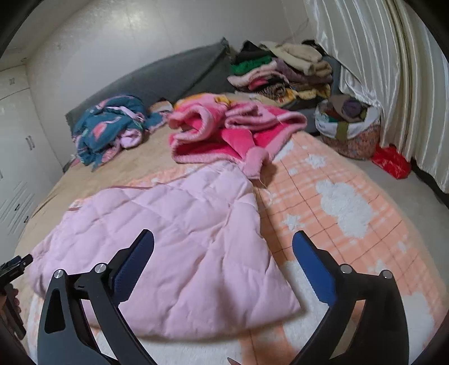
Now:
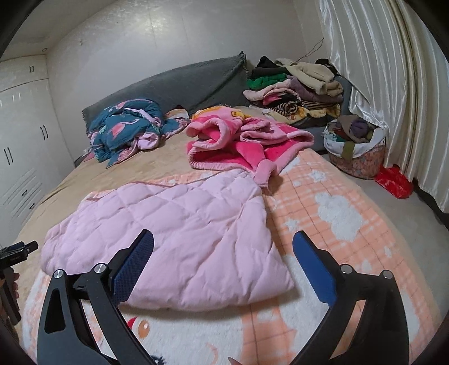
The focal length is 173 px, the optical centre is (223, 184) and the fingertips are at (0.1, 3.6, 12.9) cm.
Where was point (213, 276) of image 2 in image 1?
[197, 305]
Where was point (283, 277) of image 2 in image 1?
[286, 300]
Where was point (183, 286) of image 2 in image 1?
[164, 316]
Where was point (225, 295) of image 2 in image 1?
[215, 326]
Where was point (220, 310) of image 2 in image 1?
[213, 338]
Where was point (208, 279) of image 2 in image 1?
[192, 308]
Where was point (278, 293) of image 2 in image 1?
[281, 317]
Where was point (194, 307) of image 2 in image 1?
[181, 338]
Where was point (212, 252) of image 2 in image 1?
[196, 272]
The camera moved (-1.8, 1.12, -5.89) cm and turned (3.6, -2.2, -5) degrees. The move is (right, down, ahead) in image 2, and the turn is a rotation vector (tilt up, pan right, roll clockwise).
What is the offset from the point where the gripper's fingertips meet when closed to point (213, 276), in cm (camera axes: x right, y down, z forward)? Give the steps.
In image 1: (197, 305)
Lens distortion: too large to triangulate
Depth by eye ~ 18.8 cm
Right of the camera ~ -1.2 cm
Down from the camera ~ 11.2 cm
Offset = (right, down, depth) - fingertips = (-1.2, 11.2, 18.8) - (0.1, 3.6, 12.9) = (-1.3, 7.6, 5.9) cm
If I closed now, would that point be between the fingertips? no
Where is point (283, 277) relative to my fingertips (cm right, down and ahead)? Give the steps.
In image 1: (286, 300)
Lens distortion: too large to triangulate
Depth by eye ~ 18.5 cm
Right of the camera ~ 7.5 cm
Down from the camera ~ 11.7 cm
Offset = (right, down, depth) - fingertips = (7.5, 11.7, 18.5) - (0.1, 3.6, 12.9) = (7.4, 8.1, 5.6) cm
If I closed now, would that point be between the fingertips? no
